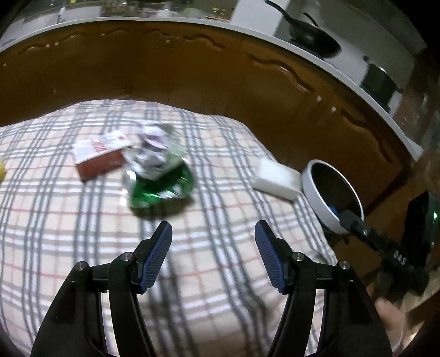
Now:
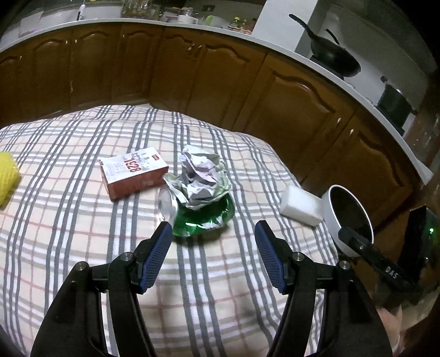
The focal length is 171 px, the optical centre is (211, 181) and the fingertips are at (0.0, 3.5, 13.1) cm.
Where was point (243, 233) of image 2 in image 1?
[210, 206]
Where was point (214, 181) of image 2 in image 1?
[166, 148]
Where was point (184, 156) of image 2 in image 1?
[138, 128]
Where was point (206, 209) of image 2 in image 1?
[165, 180]
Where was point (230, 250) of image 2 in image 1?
[194, 223]
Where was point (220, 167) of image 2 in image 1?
[176, 137]
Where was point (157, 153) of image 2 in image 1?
[123, 135]
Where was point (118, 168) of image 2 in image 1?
[87, 150]
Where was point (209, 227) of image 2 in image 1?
[167, 197]
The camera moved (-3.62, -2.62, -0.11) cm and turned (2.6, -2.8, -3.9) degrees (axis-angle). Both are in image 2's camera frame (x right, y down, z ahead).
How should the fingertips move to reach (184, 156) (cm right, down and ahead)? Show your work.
Same point in image 1: (138, 128)
Lens distortion: too large to triangulate
Estimated depth ≈ 16.2 cm
Right of the camera = (x - centre x) * depth / focal length = (184 - 211) * 16.2 / 171 = -2.6 cm
Down from the camera = (y - centre y) * depth / focal length = (156 - 181) * 16.2 / 171 = -2.4 cm
From the fingertips = (right, down, depth) - fingertips = (-2.6, -2.4, 16.2) - (0.0, 3.5, 13.1) = (-2.6, -5.9, 3.1) cm
Between the fingers? no
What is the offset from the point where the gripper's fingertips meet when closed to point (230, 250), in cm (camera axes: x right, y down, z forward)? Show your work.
Same point in image 1: (194, 223)
Lens distortion: small
Corrected for the turn = (194, 223) rotated by (-2.6, 2.8, 3.9) degrees = (199, 230)
Disparity in x = 199 - 230 = -31 px
Pixels from centre = 199 - 211 = -12 px
Depth = (focal length * move right - pixels from centre * move ahead) / disparity = (171 * (-3.62) - (-12) * (-0.11)) / (-31) = (-619.02 - 1.32) / (-31) = -620.34 / (-31) = 20.0 cm
Right of the camera ≈ 2.3 cm
Down from the camera ≈ 8.7 cm
From the fingertips = (right, down, depth) - fingertips = (2.3, 8.7, 20.0) - (0.0, 3.5, 13.1) = (2.3, 5.2, 6.9) cm
Between the fingers? no
